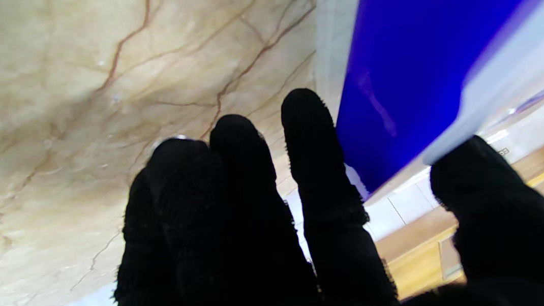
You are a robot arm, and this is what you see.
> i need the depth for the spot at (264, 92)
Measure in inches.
6.0 inches.
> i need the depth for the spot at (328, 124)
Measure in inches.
4.1 inches.
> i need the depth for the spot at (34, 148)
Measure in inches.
4.6 inches.
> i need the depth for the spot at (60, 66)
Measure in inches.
3.6 inches.
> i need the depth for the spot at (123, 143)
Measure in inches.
5.5 inches.
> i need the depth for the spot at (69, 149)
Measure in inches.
5.0 inches.
